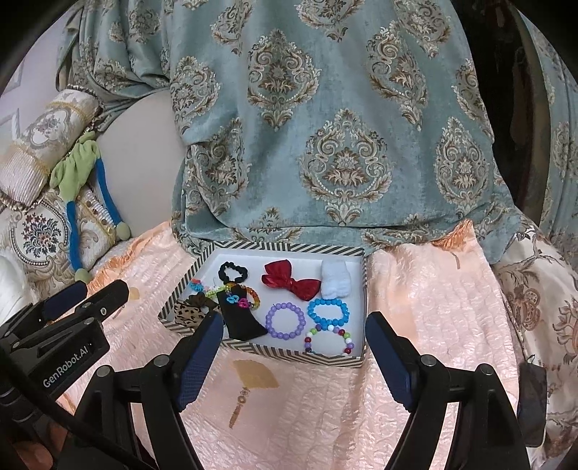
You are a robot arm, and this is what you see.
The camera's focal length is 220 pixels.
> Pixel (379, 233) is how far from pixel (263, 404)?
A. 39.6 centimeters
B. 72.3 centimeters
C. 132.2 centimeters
A. 39.6 centimeters
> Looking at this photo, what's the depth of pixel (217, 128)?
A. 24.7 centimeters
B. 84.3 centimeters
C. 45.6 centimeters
C. 45.6 centimeters
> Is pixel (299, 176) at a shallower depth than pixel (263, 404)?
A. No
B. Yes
A. No
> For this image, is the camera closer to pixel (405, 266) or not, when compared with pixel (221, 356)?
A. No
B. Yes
A. No
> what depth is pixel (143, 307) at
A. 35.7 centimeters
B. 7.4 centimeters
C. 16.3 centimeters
A. 35.7 centimeters
